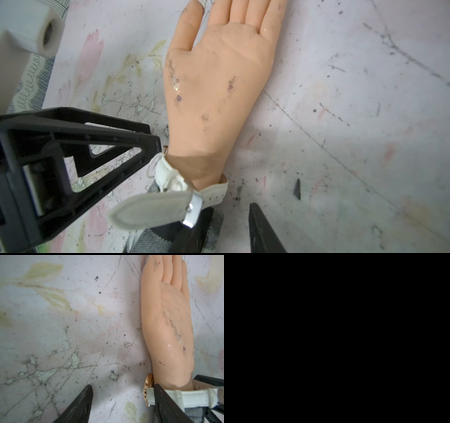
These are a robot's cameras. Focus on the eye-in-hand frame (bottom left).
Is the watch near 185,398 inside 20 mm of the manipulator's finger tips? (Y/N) N
